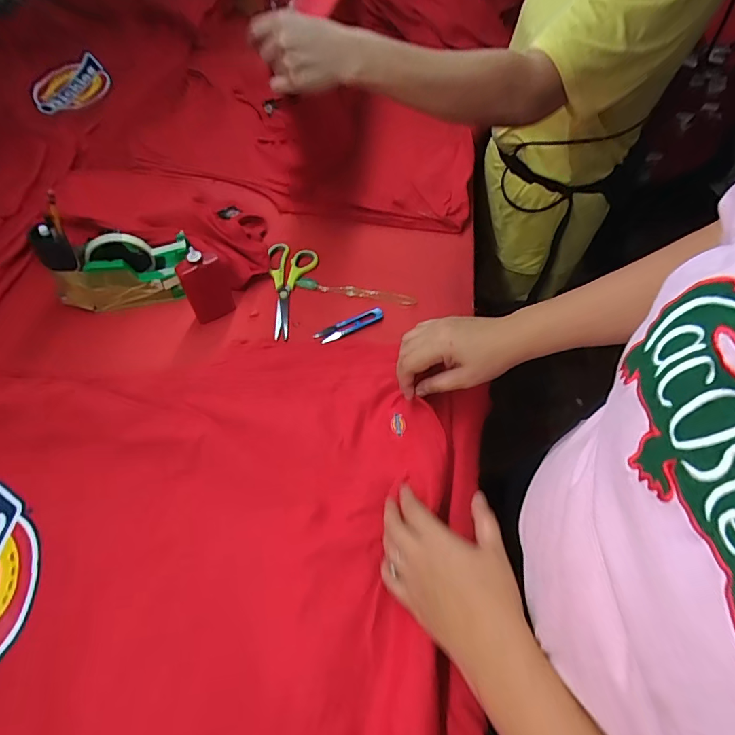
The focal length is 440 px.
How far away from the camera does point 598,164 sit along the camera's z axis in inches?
29.85

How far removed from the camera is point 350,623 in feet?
1.372

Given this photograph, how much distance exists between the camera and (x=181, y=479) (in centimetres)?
47.6

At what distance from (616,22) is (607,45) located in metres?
0.028

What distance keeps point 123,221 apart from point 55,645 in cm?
54.0

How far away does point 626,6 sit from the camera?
507mm

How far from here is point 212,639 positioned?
40.8 cm

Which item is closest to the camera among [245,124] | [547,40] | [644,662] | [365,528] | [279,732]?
[644,662]

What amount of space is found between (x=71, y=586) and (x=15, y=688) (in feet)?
0.276

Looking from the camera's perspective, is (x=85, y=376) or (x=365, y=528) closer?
(x=365, y=528)

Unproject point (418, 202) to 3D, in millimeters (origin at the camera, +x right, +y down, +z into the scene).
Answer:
(89, -292, 771)

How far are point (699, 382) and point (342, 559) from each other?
35.9cm

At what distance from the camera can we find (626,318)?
17.08 inches

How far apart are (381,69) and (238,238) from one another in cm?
29.4

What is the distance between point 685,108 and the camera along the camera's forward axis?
1.024m

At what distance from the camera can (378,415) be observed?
0.531 m

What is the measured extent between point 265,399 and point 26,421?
250 mm

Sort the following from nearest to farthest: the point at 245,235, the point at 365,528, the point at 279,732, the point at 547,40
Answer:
the point at 279,732 → the point at 365,528 → the point at 547,40 → the point at 245,235

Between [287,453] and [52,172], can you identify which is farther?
[52,172]

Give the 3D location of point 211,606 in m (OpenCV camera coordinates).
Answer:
(-0.151, 0.232, 0.423)

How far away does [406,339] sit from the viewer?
518mm

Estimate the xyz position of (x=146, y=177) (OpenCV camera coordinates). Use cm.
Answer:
(-39.3, -33.8, 77.7)

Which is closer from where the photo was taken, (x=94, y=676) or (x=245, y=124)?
(x=94, y=676)
